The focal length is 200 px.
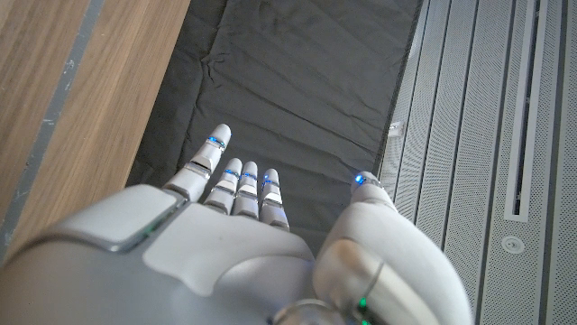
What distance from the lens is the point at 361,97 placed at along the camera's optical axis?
0.86 m

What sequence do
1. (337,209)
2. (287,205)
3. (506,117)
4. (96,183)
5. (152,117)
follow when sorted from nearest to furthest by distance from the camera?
(96,183)
(152,117)
(287,205)
(337,209)
(506,117)

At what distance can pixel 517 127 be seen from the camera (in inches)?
42.32

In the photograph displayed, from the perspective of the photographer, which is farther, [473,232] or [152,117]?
[473,232]

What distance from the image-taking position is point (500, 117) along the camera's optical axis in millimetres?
1154

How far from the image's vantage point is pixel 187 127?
578mm

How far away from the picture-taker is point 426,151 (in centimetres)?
152.6

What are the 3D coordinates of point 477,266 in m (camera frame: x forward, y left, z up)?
(1.103, -1.065, -0.507)

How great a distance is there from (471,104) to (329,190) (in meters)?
1.25

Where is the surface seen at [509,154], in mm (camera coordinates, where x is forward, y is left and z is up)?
(1078, -1216, 62)

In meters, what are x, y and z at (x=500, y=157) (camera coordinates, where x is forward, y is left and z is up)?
(1.108, -1.200, 0.050)

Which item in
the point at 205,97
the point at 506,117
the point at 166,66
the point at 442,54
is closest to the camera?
the point at 166,66

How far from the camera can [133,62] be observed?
338 mm

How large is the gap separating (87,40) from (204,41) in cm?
41.7

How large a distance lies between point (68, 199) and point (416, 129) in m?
1.98

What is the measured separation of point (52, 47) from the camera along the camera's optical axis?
0.19 m

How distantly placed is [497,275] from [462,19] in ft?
5.47

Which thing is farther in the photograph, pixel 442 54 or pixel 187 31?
pixel 442 54

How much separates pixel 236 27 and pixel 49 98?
1.839ft

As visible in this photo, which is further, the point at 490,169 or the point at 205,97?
the point at 490,169

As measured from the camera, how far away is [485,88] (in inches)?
49.79

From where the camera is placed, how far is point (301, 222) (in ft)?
2.56

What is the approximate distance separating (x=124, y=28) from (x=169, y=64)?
0.28 meters
